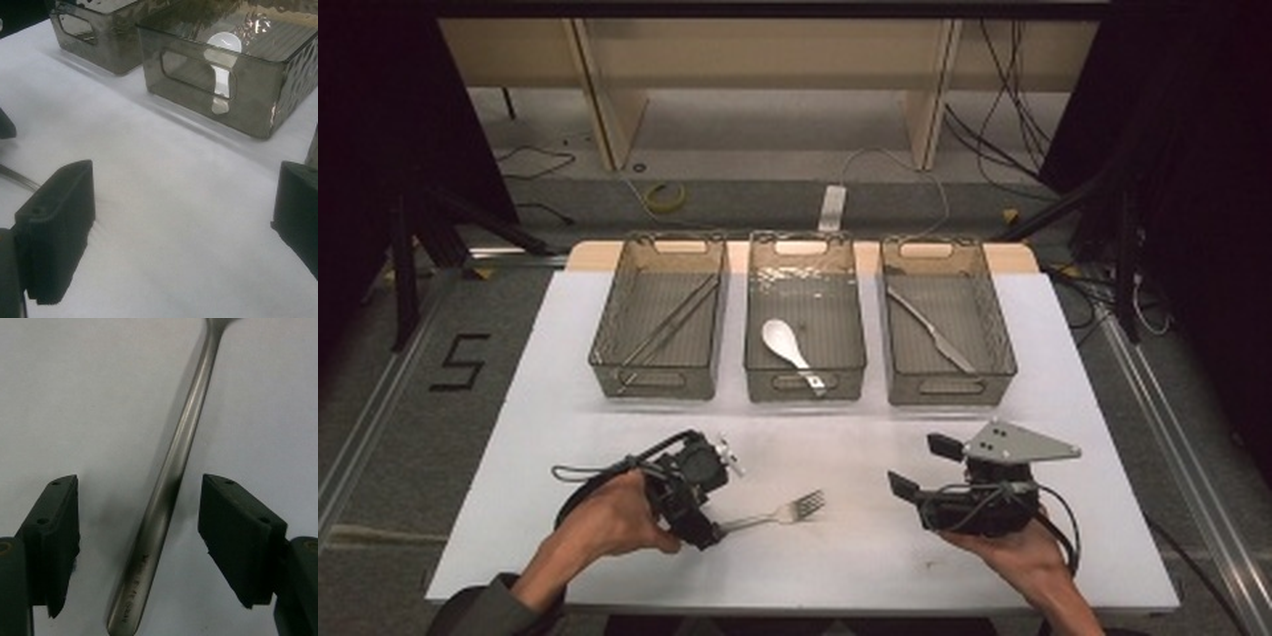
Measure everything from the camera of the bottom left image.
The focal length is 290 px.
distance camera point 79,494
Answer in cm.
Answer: 11.1 centimetres
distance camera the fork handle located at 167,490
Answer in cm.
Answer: 11.7 centimetres
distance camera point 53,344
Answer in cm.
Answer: 10.5 centimetres
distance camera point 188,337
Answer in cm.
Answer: 11.4 centimetres
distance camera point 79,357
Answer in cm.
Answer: 10.7 centimetres
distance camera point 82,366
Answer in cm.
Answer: 10.8 centimetres
